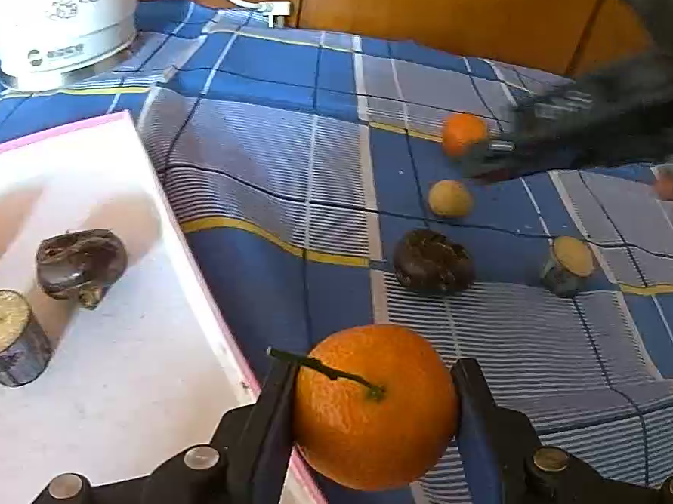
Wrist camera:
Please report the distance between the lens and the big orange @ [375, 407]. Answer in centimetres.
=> The big orange @ [375, 407] lies at roughly 9.2 cm from the camera.
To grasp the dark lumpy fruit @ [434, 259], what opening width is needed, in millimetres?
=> From the image, the width of the dark lumpy fruit @ [434, 259] is estimated at 46 mm.
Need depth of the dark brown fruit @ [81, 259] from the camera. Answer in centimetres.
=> The z-distance from the camera to the dark brown fruit @ [81, 259] is 17.6 cm.
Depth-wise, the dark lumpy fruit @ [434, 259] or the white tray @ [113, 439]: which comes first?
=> Of the dark lumpy fruit @ [434, 259] and the white tray @ [113, 439], the camera is closer to the white tray.
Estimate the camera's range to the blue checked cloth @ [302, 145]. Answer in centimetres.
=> The blue checked cloth @ [302, 145] appears at a camera distance of 33.0 cm.
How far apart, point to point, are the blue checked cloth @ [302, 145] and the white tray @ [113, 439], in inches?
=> A straight line from the blue checked cloth @ [302, 145] to the white tray @ [113, 439] would be 9.4 in long.
